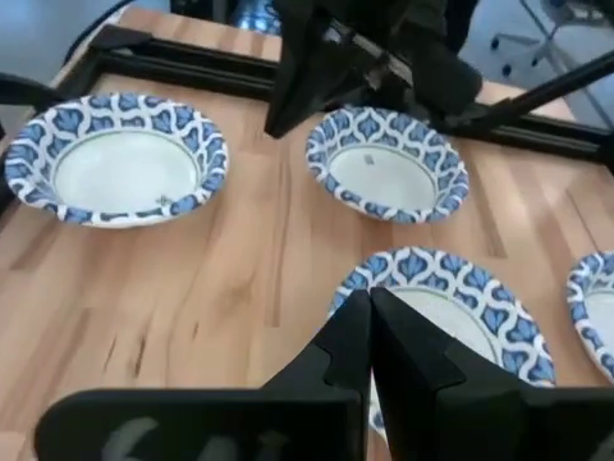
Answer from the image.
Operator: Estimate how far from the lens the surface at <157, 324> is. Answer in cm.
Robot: 32.8 cm
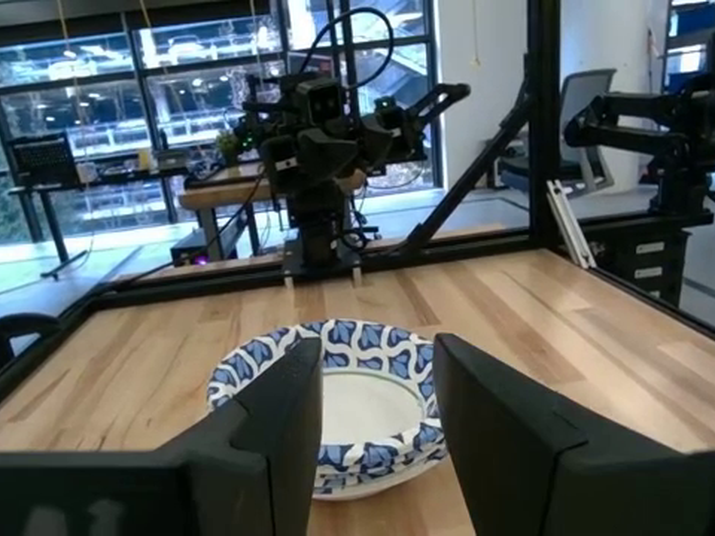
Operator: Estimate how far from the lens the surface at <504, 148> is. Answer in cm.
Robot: 73.4 cm
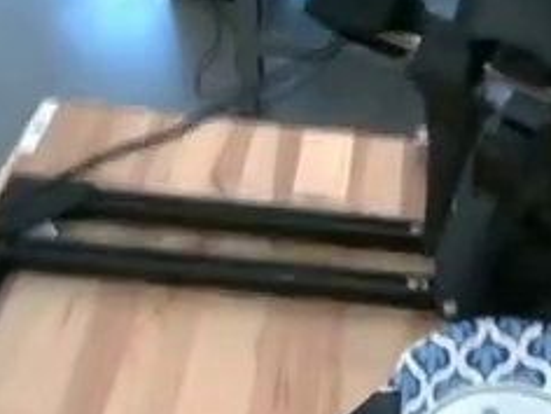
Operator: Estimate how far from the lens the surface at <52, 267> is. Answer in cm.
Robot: 56.1 cm
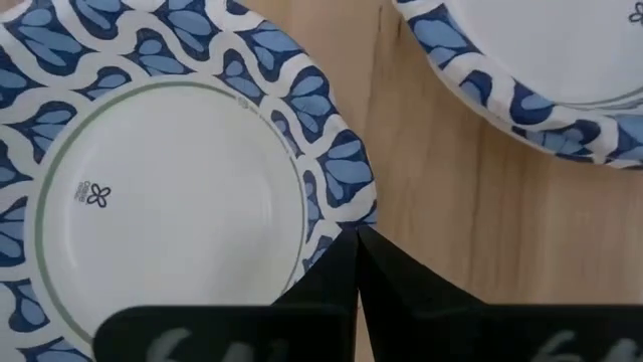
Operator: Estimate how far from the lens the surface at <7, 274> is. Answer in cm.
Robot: 13.9 cm
